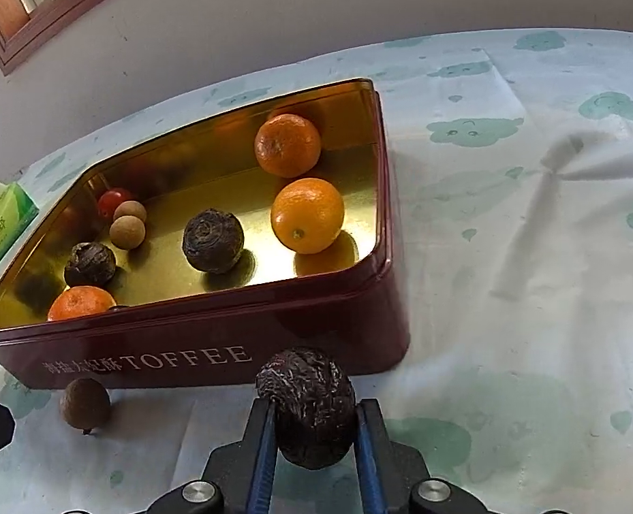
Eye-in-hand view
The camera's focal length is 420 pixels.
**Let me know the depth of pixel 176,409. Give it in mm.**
163 millimeters from the camera.

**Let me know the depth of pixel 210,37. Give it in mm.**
617 millimeters from the camera.

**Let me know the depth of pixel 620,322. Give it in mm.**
129 millimeters from the camera.

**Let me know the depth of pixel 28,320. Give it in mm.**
228 millimeters from the camera.

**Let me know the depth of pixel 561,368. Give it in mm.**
125 millimeters from the camera.

